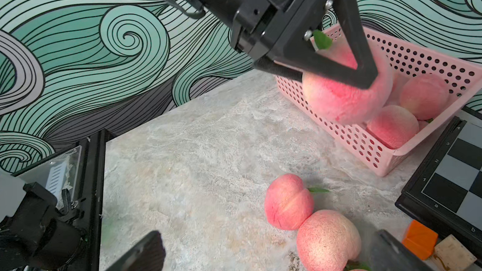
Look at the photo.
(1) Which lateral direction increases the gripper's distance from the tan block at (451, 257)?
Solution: left
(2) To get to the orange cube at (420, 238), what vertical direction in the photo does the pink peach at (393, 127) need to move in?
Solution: down
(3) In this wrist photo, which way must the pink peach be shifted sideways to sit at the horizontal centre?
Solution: left
